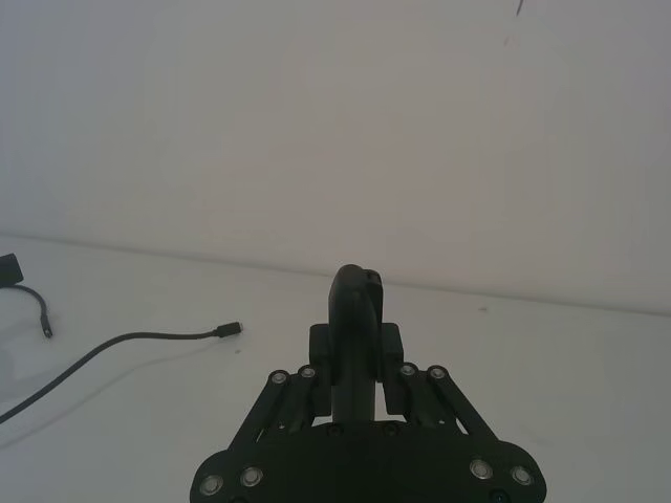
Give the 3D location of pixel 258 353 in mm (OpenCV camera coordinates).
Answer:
(-93, 126, 510)

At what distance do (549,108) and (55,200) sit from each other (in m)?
0.77

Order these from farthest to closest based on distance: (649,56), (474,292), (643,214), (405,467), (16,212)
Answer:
1. (16,212)
2. (474,292)
3. (643,214)
4. (649,56)
5. (405,467)

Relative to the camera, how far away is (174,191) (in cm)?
64.9

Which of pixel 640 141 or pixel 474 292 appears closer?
pixel 640 141

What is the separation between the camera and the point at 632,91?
1.523 feet

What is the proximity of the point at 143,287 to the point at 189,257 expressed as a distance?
0.10m

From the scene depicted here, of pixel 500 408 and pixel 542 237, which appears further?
pixel 542 237

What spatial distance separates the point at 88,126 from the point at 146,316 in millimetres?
306

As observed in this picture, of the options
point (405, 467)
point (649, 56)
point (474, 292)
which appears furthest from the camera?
point (474, 292)

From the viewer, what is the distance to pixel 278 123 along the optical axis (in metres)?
0.56

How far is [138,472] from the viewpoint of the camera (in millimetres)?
379

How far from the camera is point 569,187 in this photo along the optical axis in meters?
0.53

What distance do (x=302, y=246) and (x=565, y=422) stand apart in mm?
415

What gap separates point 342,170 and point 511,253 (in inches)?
10.63

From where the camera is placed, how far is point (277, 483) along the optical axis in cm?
9.8

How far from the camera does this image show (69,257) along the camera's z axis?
0.69 metres

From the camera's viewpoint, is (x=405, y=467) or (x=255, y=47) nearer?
(x=405, y=467)

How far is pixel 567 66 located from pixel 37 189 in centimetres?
81.3

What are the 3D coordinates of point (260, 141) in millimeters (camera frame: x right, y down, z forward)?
(-103, -155, 581)

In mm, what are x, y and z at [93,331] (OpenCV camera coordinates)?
(-316, 105, 541)

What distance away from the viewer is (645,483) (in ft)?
1.25

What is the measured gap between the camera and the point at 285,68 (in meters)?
0.52
